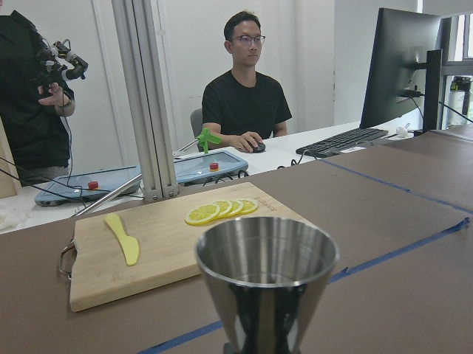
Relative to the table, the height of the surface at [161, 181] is 4.0 centimeters.
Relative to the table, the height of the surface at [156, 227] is 1.7 centimeters.
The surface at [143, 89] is 21.6 centimeters above the table.
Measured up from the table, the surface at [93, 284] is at 1.8 centimeters.
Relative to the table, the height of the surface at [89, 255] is 1.8 centimeters.
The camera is 25.6 centimeters above the table.
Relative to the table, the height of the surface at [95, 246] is 1.8 centimeters.
